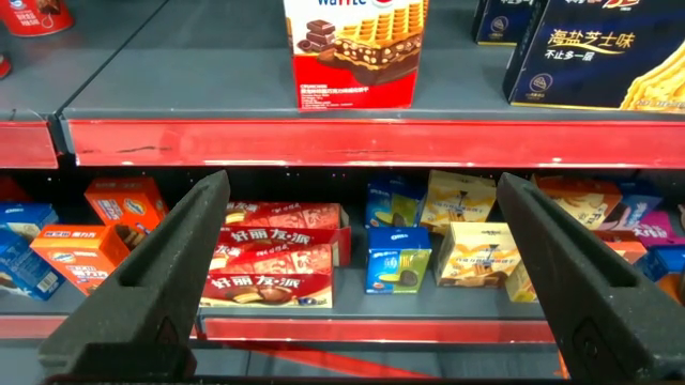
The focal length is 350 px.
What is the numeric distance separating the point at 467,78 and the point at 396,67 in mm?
91

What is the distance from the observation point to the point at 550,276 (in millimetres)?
94

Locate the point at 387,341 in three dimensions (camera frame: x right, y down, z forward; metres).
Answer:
(0.078, 0.251, 0.588)

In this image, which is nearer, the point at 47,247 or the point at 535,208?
the point at 535,208

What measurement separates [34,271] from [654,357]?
77.0 centimetres

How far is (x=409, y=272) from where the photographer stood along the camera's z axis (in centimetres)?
52.1

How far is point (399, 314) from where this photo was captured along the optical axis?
55.2 centimetres

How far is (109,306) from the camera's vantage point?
0.234 feet

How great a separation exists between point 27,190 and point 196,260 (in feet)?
2.58

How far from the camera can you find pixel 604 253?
85mm

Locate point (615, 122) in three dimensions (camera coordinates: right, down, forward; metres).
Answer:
(0.205, -0.052, 0.261)

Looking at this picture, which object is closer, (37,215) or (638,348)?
(638,348)

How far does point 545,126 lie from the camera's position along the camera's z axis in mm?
263

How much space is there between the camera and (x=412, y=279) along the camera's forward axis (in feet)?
1.76

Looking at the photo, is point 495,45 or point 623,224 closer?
point 495,45

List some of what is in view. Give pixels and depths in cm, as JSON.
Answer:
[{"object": "red-and-white wafer box", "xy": [355, 51], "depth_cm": 22.9}]

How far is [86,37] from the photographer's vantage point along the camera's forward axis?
36.5 cm

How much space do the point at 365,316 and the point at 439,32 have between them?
0.41 m
